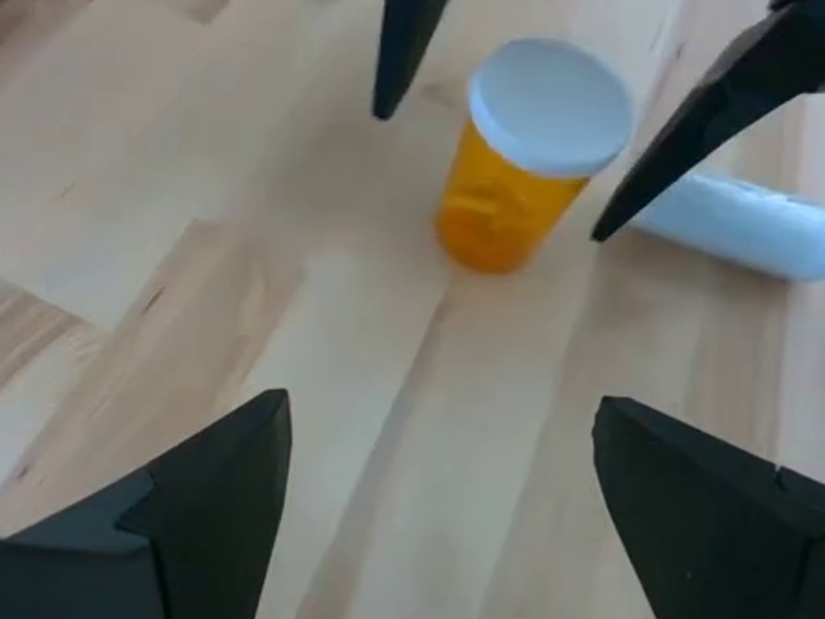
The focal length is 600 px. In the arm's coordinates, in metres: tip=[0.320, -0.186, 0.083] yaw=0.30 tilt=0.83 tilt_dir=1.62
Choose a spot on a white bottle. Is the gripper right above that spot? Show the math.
White bottle: pixel (754, 225)
Going straight down, the gripper lands at: (362, 482)
Offset right in the image ≈ 0.133 m
Offset up in the image ≈ 0.088 m
Image right, in the arm's axes = (cos(yaw), sin(yaw)) = (cos(0.30), sin(0.30)) = (0.955, 0.296)
Image up, in the arm's axes = (-sin(yaw), cos(yaw)) = (-0.296, 0.955)
Move = offset right × image right + offset up × image up = 0.133 × (0.955, 0.296) + 0.088 × (-0.296, 0.955) = (0.101, 0.123) m
Goal = tip + move = (0.320, -0.186) + (0.101, 0.123) = (0.421, -0.063) m
Length of the move = √(0.101² + 0.123²) = 0.159 m
Lined up (within 0.02 m)? 0.159 ≥ 0.02, so no
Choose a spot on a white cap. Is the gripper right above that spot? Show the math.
White cap: pixel (528, 146)
Going straight down, the gripper lands at: (362, 482)
Offset right in the image ≈ 0.026 m
Offset up in the image ≈ 0.071 m
Image right, in the arm's axes = (cos(yaw), sin(yaw)) = (cos(0.30), sin(0.30)) = (0.955, 0.296)
Image up, in the arm's axes = (-sin(yaw), cos(yaw)) = (-0.296, 0.955)
Move = offset right × image right + offset up × image up = 0.026 × (0.955, 0.296) + 0.071 × (-0.296, 0.955) = (0.004, 0.076) m
Goal = tip + move = (0.320, -0.186) + (0.004, 0.076) = (0.324, -0.110) m
Length of the move = √(0.004² + 0.076²) = 0.076 m
Lined up (within 0.02 m)? 0.076 ≥ 0.02, so no
